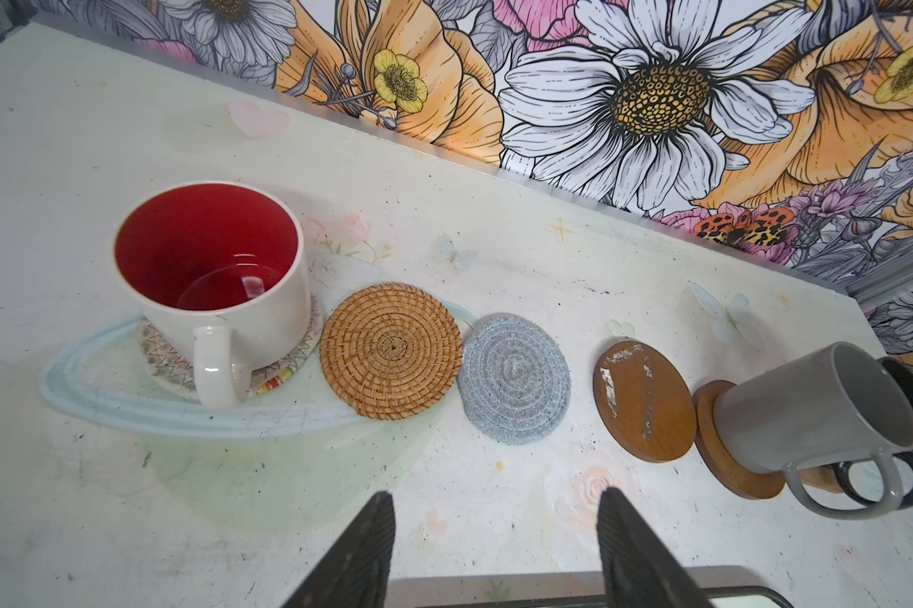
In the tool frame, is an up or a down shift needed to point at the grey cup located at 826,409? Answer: down
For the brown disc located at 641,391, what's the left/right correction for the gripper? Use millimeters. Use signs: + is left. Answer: -140
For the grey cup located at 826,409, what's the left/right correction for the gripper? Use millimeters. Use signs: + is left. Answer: -251
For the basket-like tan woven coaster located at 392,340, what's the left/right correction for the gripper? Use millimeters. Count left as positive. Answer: 82
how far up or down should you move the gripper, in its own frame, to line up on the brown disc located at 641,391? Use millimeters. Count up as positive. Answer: -134
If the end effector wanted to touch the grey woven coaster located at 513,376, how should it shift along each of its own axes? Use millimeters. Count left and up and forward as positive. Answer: -16, -101, 191
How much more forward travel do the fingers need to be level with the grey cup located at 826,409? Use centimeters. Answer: 14.7
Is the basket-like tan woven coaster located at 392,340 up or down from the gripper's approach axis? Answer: down
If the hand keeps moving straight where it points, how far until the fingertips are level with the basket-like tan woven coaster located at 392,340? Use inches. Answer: 7.4
